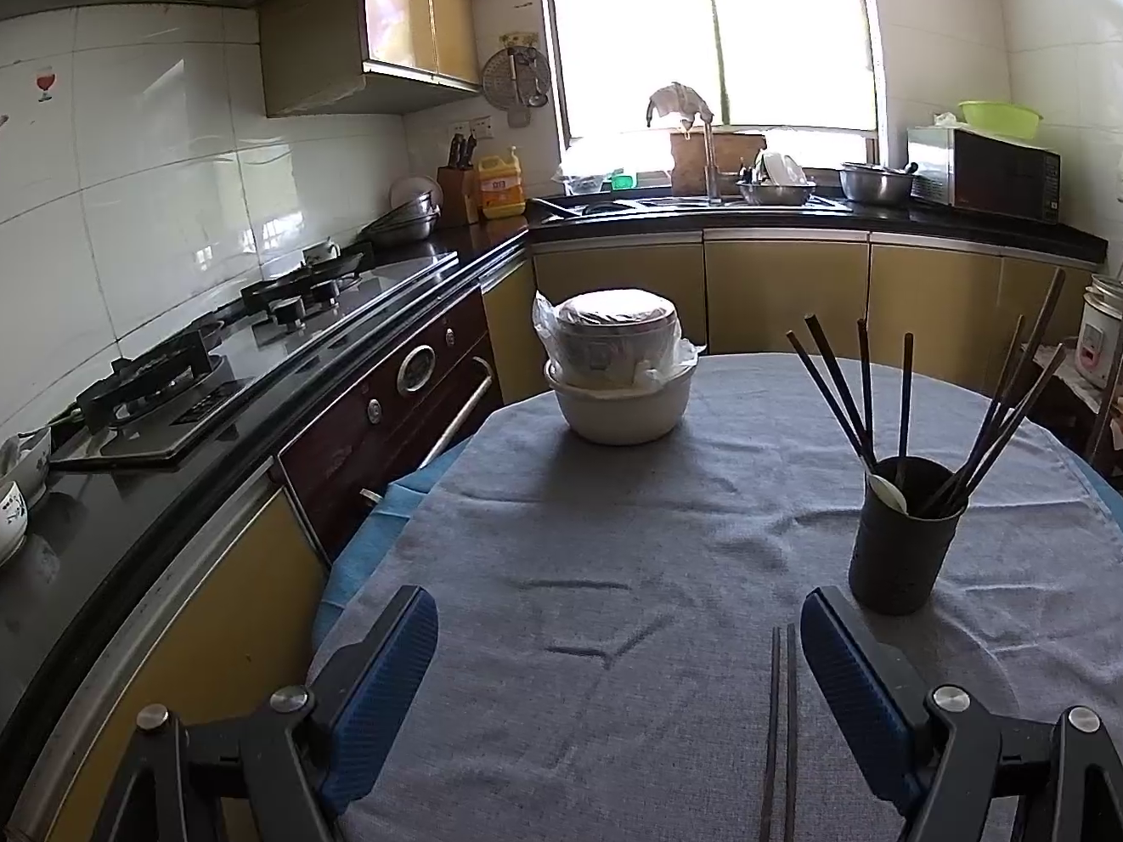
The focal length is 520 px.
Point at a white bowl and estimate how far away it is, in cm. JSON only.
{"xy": [599, 415], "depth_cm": 57.7}
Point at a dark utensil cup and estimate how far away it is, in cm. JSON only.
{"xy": [896, 553], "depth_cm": 32.9}
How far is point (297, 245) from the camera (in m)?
1.074
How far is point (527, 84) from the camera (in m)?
1.429
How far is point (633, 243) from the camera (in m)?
1.189
